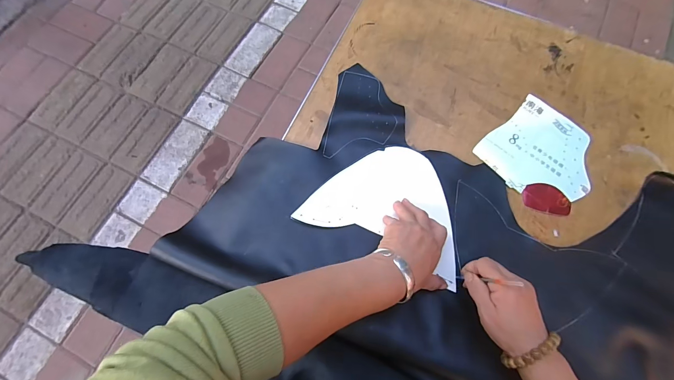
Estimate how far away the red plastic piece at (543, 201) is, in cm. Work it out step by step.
Endpoints: (521, 193), (571, 205)
True size ~ 7.5 cm
Apparent size = sqrt((571 - 521)**2 + (205 - 193)**2) = 51 px
Focal length ~ 300 px
Distance from the camera = focal length * true size / apparent size = 300 * 7.5 / 51 = 44.1 cm
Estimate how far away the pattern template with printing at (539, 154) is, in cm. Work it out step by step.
Endpoints: (507, 120), (586, 195)
True size ~ 16.5 cm
Apparent size = sqrt((586 - 507)**2 + (195 - 120)**2) = 109 px
Distance from the camera = focal length * true size / apparent size = 300 * 16.5 / 109 = 45.4 cm
